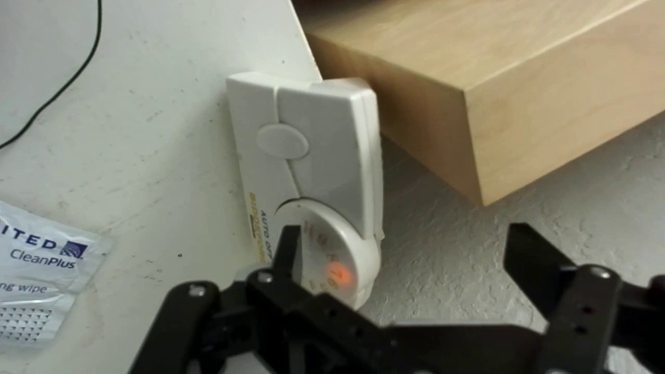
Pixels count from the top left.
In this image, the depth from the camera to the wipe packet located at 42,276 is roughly 18.6cm.
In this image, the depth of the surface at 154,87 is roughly 16.9cm.
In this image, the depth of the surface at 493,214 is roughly 29.9cm.
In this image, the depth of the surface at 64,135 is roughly 16.6cm.
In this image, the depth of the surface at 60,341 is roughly 21.2cm.
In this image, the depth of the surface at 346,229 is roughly 15.3cm.
